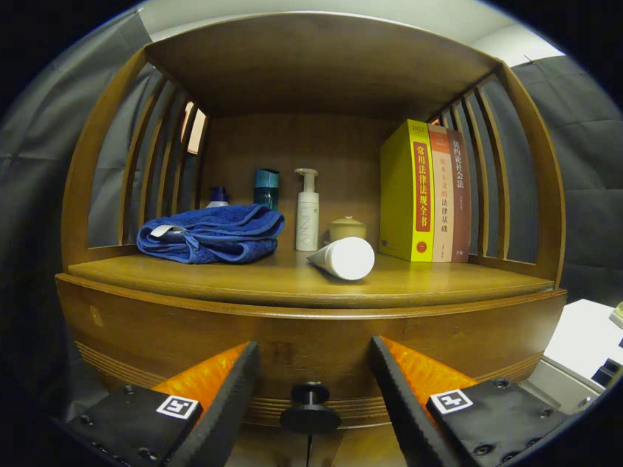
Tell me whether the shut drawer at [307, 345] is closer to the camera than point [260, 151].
yes
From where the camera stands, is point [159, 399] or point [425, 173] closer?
point [159, 399]
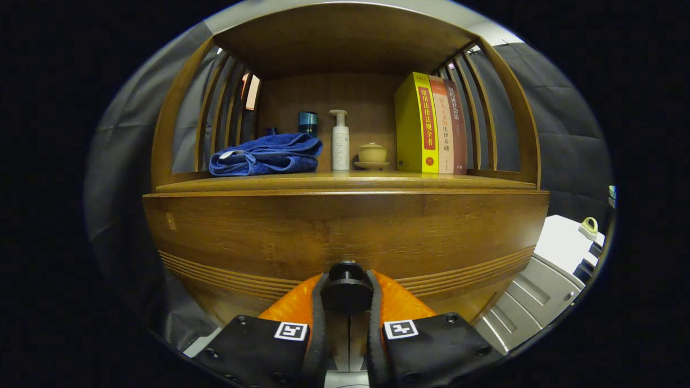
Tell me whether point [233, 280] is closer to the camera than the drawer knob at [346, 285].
no
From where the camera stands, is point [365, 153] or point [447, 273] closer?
point [447, 273]
